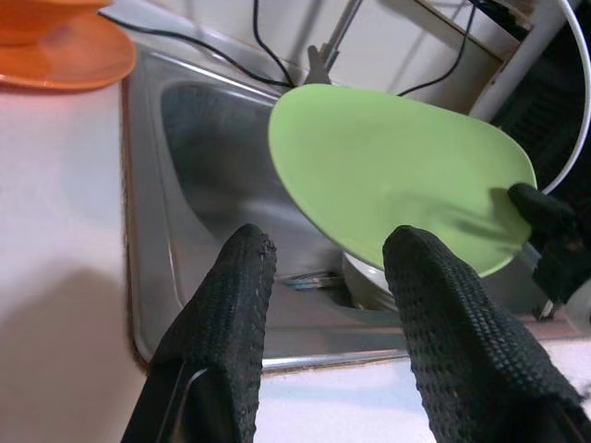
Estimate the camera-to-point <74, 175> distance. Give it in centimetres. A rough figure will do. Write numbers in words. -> Twenty centimetres.
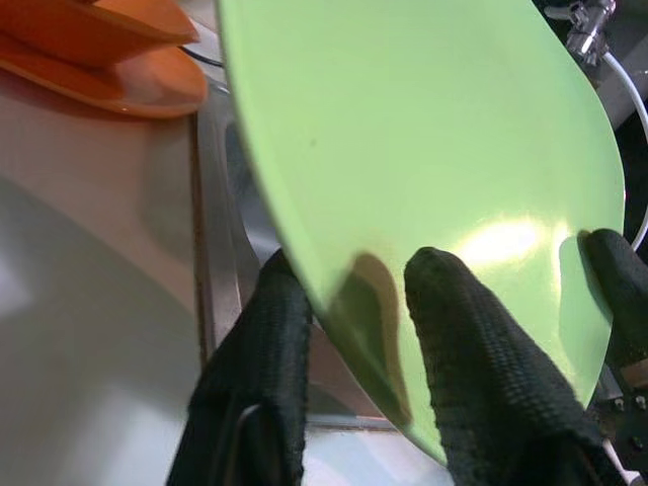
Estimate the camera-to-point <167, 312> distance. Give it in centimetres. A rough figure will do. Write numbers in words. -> Seventeen centimetres.
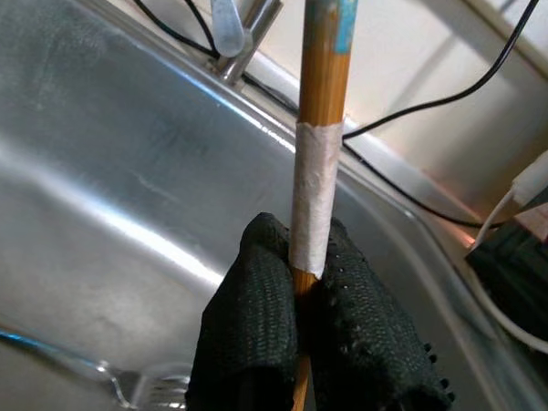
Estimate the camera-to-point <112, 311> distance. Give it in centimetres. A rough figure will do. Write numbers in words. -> Thirty-one centimetres.
